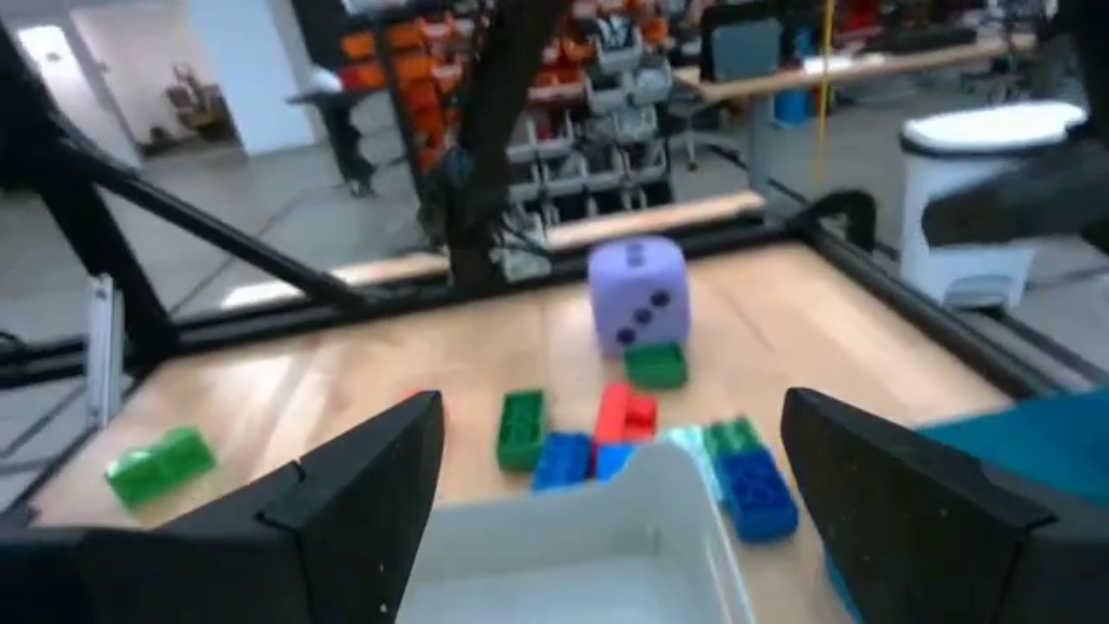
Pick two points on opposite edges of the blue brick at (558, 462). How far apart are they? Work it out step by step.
Real size ≈ 3.1 cm
Edges: (539, 461), (587, 464)
Apparent size = √((587 - 539)² + (464 - 461)²) = 48 px
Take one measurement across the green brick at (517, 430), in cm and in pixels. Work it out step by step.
Real size ≈ 3.2 cm
Edges: (499, 430), (544, 430)
Apparent size = 544 - 499 = 45 px
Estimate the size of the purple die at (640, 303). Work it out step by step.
Real size ≈ 9.6 cm
Edges: (632, 237), (646, 344)
Apparent size = √((646 - 632)² + (344 - 237)²) = 108 px
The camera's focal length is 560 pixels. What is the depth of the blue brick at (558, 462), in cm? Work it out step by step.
Depth = focal length × real size / apparent size = 560 × 3.1 / 48 = 36.2 cm
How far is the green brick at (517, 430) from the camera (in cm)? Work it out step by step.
Depth = focal length × real size / apparent size = 560 × 3.2 / 45 = 39.8 cm
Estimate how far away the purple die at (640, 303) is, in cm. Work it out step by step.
Depth = focal length × real size / apparent size = 560 × 9.6 / 108 = 49.8 cm
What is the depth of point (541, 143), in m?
2.15
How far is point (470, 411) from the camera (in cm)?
45.2
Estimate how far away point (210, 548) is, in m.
0.05
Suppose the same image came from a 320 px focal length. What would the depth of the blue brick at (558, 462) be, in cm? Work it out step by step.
Depth = focal length × real size / apparent size = 320 × 3.1 / 48 = 20.7 cm
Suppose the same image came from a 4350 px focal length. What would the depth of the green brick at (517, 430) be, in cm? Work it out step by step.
Depth = focal length × real size / apparent size = 4350 × 3.2 / 45 = 309.3 cm
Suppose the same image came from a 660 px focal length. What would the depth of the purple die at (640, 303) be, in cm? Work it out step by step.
Depth = focal length × real size / apparent size = 660 × 9.6 / 108 = 58.7 cm
